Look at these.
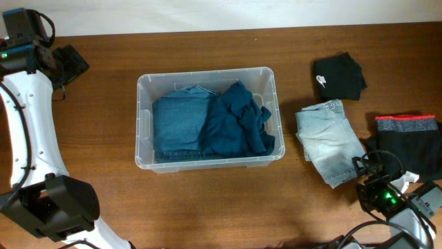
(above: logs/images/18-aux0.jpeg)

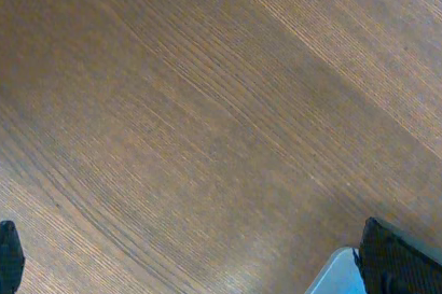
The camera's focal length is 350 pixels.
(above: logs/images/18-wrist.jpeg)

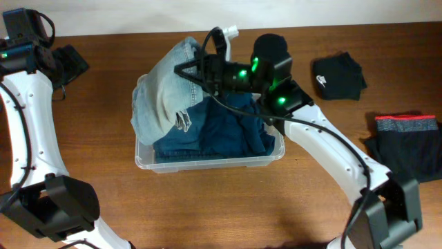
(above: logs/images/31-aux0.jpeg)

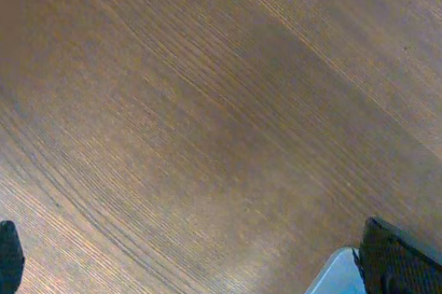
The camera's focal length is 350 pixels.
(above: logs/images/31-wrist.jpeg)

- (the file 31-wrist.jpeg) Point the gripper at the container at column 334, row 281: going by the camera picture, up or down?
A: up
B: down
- B: down
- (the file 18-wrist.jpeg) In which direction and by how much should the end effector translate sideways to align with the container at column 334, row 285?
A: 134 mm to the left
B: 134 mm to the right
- B: 134 mm to the right
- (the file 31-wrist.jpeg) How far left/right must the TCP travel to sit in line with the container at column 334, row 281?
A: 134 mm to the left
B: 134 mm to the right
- B: 134 mm to the right
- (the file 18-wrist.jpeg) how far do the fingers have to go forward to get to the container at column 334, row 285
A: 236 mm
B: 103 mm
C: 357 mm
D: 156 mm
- D: 156 mm
